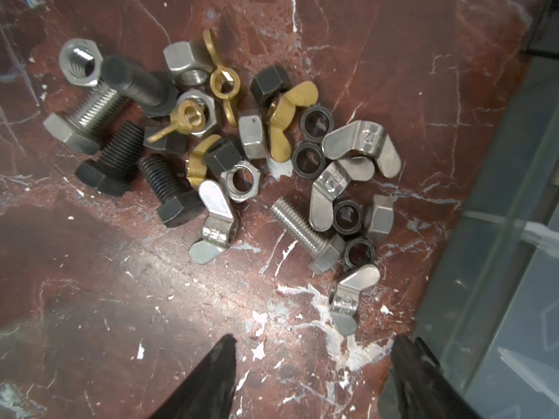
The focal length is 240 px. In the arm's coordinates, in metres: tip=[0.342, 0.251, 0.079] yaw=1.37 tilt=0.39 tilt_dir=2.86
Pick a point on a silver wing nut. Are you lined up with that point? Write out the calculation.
Silver wing nut: pixel (347, 298)
Going straight down, the gripper lands at: (311, 279)
Gap right in the image ≈ 0.023 m
Gap up in the image ≈ -0.006 m
Image right, in the arm's axes = (cos(yaw), sin(yaw)) = (cos(1.37), sin(1.37)) = (0.199, 0.980)
Image up, in the arm's axes = (-sin(yaw), cos(yaw)) = (-0.980, 0.199)
Move = gap right × image right + gap up × image up = 0.023 × (0.199, 0.980) + (-0.006) × (-0.980, 0.199) = (0.010, 0.021) m
Goal = tip + move = (0.342, 0.251) + (0.010, 0.021) = (0.352, 0.272) m
Length of the move = √(0.010² + 0.021²) = 0.023 m
Lined up (within 0.02 m)? 0.023 ≥ 0.02, so no
